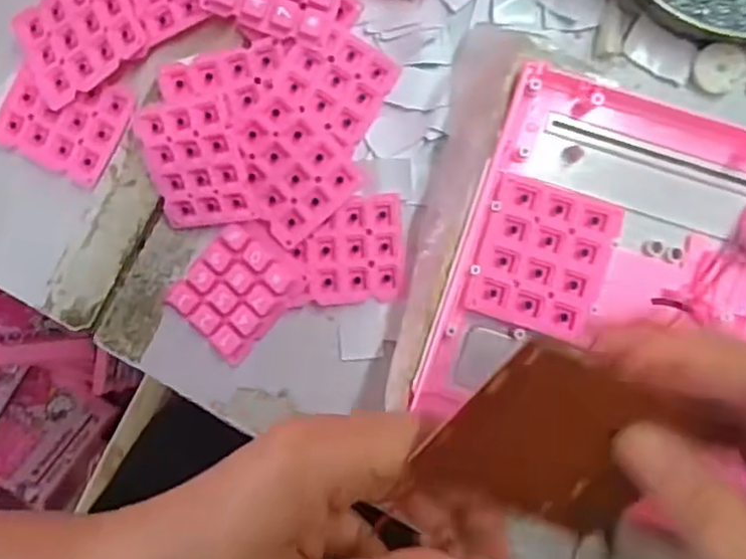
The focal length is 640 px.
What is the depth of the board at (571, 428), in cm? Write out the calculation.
Edge pixels: (407, 478), (733, 435)
True size ≈ 10.1 cm
Apparent size = sqrt((733 - 407)^2 + (478 - 435)^2) = 329 px
Distance from the camera = focal length * true size / apparent size = 640 * 10.1 / 329 = 19.6 cm
